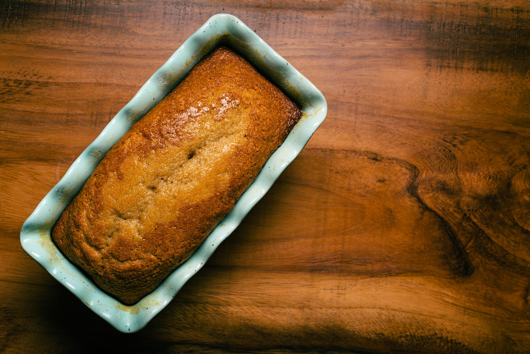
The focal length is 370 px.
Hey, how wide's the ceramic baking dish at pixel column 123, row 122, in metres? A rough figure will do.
0.14 m.
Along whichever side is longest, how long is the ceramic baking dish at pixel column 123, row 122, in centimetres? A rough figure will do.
27 cm.
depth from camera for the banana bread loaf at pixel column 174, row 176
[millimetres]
306 mm.
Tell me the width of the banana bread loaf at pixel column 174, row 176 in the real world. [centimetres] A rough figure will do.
11 cm.
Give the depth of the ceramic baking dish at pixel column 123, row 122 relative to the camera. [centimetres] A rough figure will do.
32 cm.
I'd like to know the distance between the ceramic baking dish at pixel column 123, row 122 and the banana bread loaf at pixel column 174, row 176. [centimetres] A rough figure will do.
7 cm.
